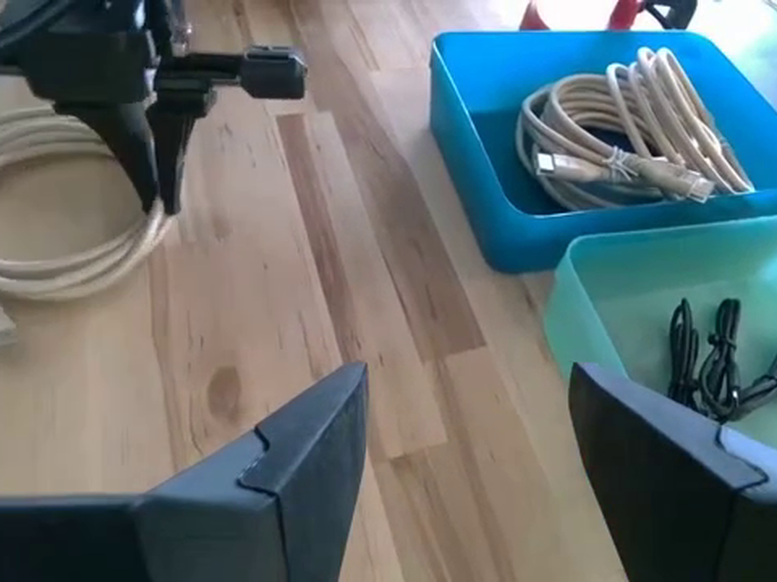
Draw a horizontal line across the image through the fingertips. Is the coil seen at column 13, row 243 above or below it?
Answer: In the image, the coil seen at column 13, row 243 is above the fingertips.
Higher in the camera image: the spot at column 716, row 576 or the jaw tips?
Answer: The jaw tips are higher in the camera image.
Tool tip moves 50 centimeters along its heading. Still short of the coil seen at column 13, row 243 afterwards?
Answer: no
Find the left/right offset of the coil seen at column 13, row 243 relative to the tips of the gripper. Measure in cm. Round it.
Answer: Estimate: 26 centimeters to the left.
